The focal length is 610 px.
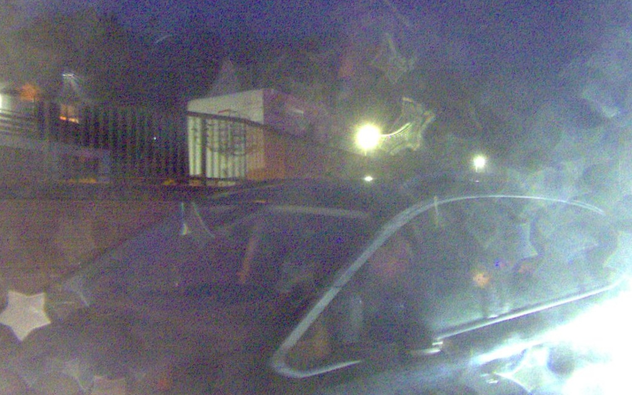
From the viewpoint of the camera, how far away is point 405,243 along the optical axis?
3009 mm

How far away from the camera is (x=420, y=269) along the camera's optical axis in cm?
310

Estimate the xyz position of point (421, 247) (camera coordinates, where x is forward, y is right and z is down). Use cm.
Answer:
(301, 49, 23)

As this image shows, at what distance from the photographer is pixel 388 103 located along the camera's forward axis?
68.0 meters

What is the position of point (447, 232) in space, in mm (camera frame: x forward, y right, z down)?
(3032, 610, 163)

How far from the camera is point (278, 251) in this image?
152 inches

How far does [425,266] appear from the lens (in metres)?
3.13

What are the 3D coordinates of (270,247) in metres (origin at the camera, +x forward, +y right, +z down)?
(3.87, -0.29, 0.30)

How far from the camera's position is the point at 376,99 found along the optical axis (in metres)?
70.1

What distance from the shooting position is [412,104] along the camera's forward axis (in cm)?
6929

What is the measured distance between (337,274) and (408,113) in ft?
223

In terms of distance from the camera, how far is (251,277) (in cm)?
383

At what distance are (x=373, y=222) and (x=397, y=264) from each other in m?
0.75

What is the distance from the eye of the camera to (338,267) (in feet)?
11.1

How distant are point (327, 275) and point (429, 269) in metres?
0.66
